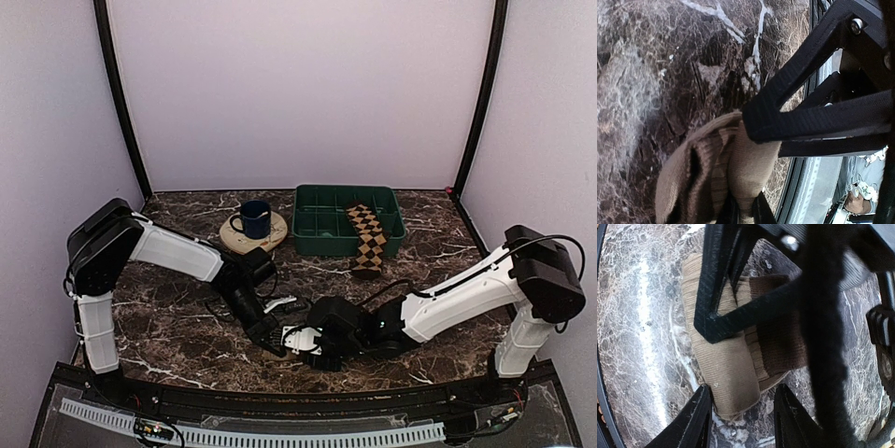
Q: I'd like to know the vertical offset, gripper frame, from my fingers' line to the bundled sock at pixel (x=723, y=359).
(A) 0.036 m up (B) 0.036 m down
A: A
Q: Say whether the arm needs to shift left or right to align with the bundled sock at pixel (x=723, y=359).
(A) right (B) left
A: B
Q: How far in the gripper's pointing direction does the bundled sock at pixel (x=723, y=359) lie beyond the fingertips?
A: 0.013 m
